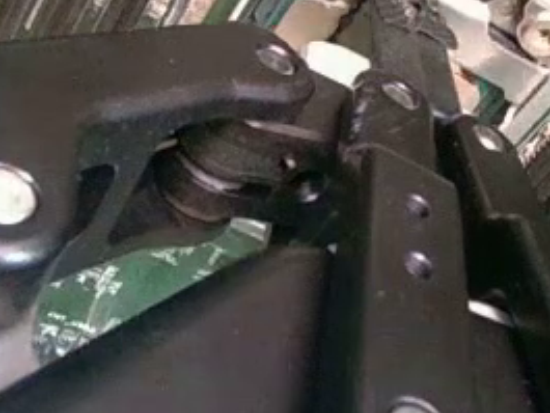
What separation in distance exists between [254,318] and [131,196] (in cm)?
3.6

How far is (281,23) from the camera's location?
153 mm

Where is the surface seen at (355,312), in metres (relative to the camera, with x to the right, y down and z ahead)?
(0.007, 0.009, 0.074)

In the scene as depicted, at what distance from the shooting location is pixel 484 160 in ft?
0.382

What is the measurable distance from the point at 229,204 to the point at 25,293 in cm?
4.2

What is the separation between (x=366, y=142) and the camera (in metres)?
0.103

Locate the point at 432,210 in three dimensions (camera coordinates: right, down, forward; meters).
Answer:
(0.018, 0.000, 0.092)

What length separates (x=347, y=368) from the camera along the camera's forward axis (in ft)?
0.225

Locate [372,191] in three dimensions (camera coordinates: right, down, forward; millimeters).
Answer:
(11, -2, 90)

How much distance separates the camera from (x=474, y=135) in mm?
123

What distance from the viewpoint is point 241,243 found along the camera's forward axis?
0.656 feet

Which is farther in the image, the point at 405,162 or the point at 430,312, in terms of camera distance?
the point at 405,162

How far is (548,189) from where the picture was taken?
181mm

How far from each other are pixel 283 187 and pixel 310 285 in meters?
0.031

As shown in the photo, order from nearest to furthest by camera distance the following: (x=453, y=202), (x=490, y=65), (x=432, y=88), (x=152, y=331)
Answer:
(x=152, y=331), (x=453, y=202), (x=432, y=88), (x=490, y=65)

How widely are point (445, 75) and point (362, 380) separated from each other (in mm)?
81

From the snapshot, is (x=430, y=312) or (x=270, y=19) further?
(x=270, y=19)

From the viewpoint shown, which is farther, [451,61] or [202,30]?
[451,61]

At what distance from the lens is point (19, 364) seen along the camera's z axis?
70 mm

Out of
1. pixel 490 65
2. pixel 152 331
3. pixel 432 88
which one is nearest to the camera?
pixel 152 331

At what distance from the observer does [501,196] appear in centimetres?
10.9

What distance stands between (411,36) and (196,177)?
56mm

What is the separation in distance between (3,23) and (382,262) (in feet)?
0.360
